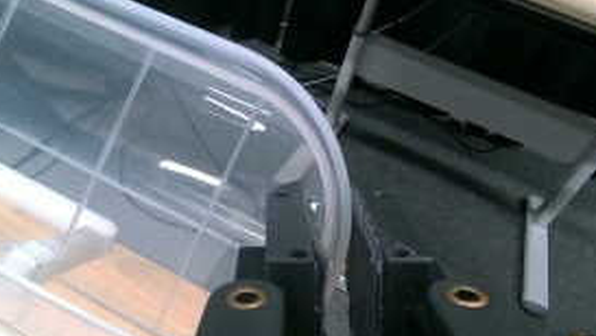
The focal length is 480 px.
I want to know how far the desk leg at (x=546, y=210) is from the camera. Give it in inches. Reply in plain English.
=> The desk leg at (x=546, y=210) sits 58.6 inches from the camera.
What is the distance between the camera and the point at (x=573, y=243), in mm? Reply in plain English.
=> From the lens, the point at (x=573, y=243) is about 1549 millimetres away.
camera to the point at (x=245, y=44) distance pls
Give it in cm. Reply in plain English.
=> Seen from the camera, the point at (x=245, y=44) lies at a depth of 203.9 centimetres.
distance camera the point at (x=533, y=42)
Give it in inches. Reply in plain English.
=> Looking through the camera, the point at (x=533, y=42) is about 64.2 inches away.
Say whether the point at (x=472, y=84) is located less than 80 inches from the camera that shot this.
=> yes
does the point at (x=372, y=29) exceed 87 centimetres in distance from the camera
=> yes
